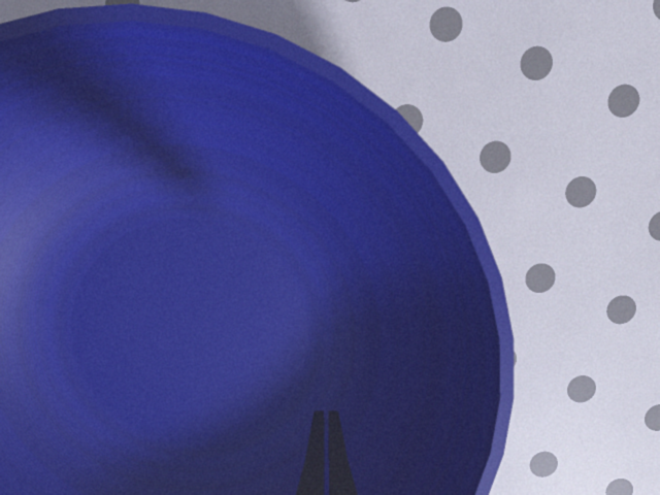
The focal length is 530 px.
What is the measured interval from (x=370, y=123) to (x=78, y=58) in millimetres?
61

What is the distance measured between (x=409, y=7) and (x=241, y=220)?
7.1 cm

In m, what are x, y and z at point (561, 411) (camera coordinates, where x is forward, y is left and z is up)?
(0.161, -0.070, -0.050)

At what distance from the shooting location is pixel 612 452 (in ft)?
0.538

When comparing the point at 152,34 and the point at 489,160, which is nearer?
the point at 152,34

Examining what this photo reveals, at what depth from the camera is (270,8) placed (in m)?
0.138

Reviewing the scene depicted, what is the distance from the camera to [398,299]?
136mm

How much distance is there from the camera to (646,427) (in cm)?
16.3

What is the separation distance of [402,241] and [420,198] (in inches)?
0.62

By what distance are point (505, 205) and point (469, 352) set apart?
0.048 metres

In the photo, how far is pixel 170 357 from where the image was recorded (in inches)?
5.90

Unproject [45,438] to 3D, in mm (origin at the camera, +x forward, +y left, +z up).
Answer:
(148, 79, -53)

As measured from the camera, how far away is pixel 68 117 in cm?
12.1

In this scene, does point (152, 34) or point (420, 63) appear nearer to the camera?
point (152, 34)

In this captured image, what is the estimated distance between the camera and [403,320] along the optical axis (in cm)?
13.7

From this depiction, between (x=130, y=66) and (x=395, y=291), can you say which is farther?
(x=395, y=291)

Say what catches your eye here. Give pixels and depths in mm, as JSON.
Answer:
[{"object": "bowl", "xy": [231, 270], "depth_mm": 146}]

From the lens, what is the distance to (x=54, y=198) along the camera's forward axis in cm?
13.5
